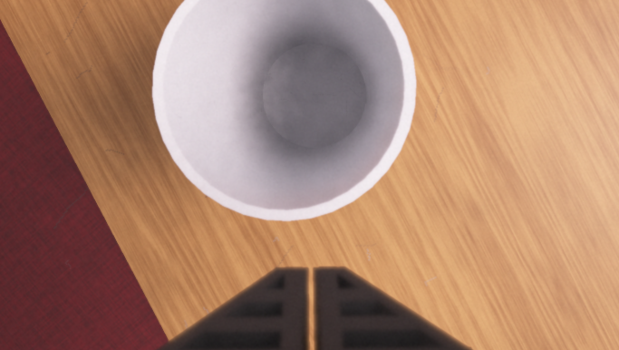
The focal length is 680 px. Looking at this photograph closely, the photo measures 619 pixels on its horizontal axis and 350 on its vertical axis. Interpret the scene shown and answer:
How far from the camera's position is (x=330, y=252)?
1.007 feet

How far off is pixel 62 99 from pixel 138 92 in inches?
1.41

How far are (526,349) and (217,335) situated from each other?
230mm

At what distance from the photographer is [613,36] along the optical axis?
28.7cm

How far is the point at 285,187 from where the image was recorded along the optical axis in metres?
0.220

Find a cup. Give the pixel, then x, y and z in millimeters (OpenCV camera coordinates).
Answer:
(284,87), at (-11, -38, 297)

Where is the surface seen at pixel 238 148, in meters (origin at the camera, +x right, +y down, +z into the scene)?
(-0.025, -0.009, 0.239)

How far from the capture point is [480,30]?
0.956 feet

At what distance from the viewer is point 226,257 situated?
31.1 cm

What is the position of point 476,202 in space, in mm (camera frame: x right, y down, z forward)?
(73, 12, 299)

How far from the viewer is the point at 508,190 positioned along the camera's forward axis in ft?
0.975

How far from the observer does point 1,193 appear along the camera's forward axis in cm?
32.0

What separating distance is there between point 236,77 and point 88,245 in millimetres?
120

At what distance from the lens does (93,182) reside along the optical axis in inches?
12.34
